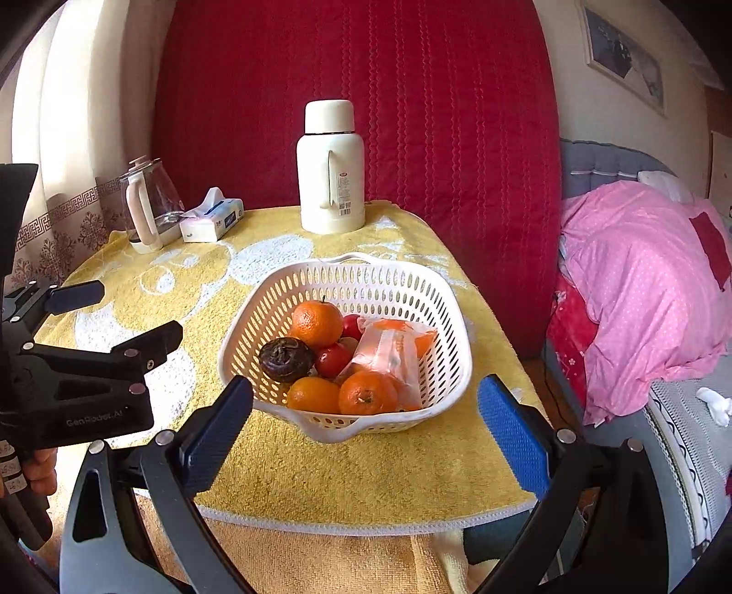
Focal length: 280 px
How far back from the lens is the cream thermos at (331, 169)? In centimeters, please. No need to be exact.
Somewhere near 43 centimeters.
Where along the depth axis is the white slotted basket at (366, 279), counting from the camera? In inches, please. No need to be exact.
Depth: 11 inches.
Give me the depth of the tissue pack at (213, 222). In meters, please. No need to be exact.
About 0.46 meters from the camera.
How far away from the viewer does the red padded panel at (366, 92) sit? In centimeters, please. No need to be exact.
81 centimeters from the camera.
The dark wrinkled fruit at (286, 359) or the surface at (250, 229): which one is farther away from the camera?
The surface at (250, 229), by depth.
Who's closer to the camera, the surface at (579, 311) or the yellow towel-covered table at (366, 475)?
The yellow towel-covered table at (366, 475) is nearer the lens.
